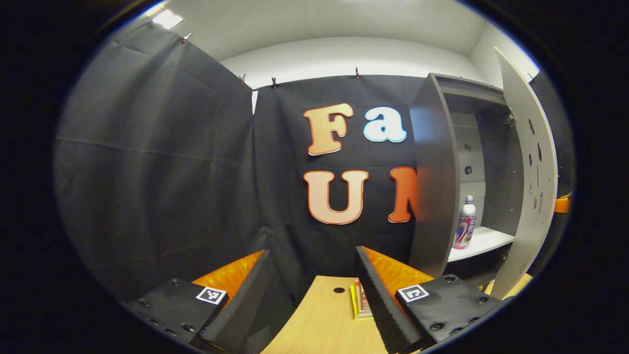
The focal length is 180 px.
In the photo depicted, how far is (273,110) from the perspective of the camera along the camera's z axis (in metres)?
0.99

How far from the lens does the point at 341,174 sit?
870 millimetres

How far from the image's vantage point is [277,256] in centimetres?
88.1

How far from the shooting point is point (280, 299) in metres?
0.79

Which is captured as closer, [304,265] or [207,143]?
[207,143]

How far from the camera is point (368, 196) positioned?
824 millimetres

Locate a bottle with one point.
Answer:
[465, 223]

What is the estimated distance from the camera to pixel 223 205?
2.091 feet

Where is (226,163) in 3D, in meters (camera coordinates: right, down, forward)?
(-0.387, -0.066, 0.693)

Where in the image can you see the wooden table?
[323,328]

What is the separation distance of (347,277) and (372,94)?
122.3 cm

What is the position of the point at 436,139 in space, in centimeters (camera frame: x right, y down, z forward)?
(38.6, -13.1, 44.0)

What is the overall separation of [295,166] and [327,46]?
1.60 m

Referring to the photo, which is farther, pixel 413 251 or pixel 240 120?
pixel 240 120

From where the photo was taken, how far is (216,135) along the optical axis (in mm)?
642

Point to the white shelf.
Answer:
[486,240]

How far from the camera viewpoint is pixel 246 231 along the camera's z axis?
74.4 cm

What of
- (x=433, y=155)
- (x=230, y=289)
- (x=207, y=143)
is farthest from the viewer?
(x=207, y=143)

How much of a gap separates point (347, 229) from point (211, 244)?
0.64 m

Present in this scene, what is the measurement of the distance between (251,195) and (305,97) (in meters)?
0.73

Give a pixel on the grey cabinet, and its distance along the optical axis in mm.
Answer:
(435,192), 468 mm
